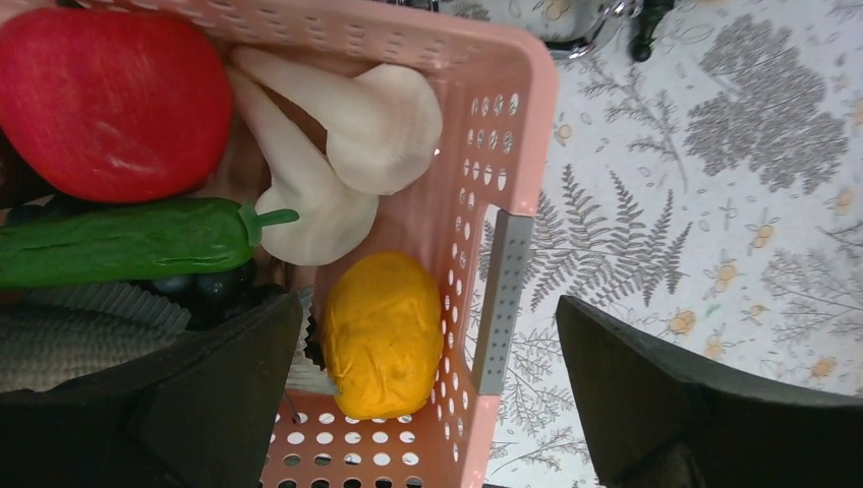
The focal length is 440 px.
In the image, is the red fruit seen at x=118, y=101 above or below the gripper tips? above
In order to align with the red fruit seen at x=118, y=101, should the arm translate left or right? left
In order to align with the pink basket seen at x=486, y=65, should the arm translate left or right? right
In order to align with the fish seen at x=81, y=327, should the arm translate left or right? left
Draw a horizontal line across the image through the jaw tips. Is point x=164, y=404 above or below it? below
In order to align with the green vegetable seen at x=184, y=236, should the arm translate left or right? left
